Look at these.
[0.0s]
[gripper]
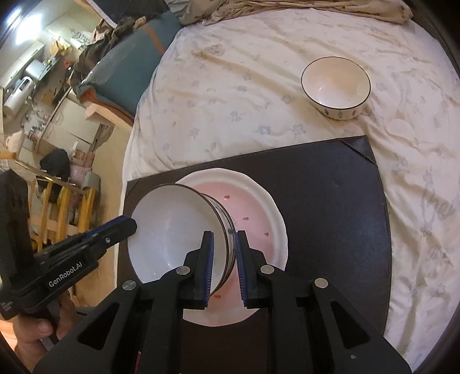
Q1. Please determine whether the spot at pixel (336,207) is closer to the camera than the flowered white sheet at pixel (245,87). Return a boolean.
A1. true

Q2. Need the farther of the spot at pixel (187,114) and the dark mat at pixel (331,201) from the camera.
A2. the spot at pixel (187,114)

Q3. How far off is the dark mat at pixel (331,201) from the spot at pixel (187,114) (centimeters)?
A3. 32.4 centimetres

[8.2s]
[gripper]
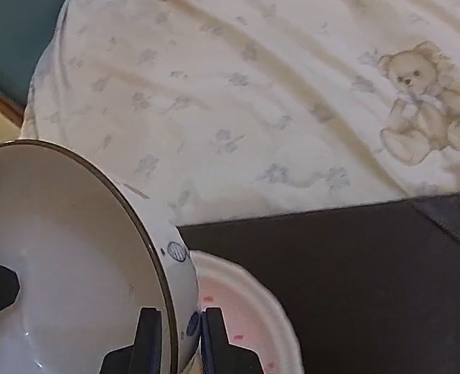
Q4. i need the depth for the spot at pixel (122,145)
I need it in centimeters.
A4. 40.6 centimetres

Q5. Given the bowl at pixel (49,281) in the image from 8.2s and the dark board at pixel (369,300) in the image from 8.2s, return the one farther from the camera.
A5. the dark board

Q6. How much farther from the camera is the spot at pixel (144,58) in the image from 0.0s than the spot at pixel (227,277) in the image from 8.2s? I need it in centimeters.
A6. 21.8 centimetres

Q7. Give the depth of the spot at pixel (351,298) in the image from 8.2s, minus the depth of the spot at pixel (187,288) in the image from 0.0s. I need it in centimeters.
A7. 19.2 centimetres

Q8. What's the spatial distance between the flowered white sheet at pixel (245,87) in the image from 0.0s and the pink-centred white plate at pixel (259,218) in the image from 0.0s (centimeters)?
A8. 26.9 centimetres

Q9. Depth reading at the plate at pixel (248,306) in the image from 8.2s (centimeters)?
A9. 24.8 centimetres

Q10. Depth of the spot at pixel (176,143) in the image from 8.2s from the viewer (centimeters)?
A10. 38.2 centimetres

